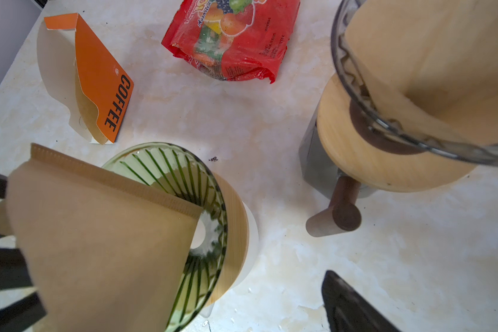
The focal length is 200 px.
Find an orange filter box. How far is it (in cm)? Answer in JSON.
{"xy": [87, 80], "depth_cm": 25.9}
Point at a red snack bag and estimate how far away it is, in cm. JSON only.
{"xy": [229, 36], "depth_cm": 27.3}
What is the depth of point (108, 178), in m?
0.117
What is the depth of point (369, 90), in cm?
8.5
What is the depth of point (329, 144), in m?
0.141
